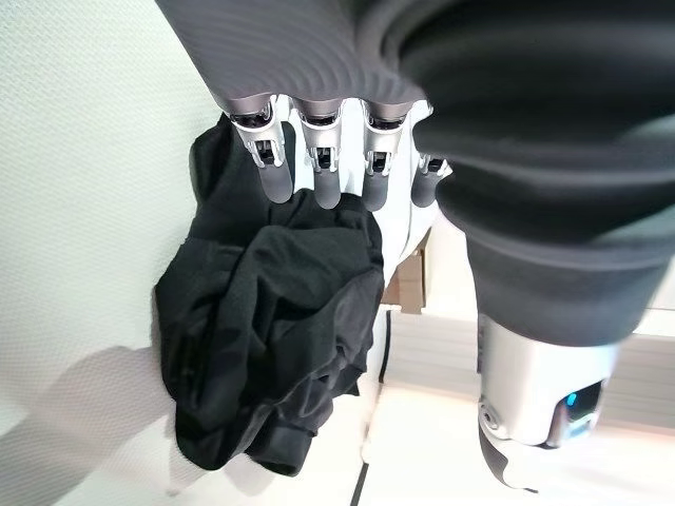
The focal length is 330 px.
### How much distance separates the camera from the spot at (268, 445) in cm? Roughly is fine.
27 cm

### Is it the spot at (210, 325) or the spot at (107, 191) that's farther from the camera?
the spot at (210, 325)

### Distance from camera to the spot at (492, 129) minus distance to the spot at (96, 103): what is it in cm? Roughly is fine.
-14 cm

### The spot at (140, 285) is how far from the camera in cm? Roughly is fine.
23 cm

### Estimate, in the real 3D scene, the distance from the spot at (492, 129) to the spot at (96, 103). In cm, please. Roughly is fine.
23 cm

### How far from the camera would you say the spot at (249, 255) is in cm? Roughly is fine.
25 cm

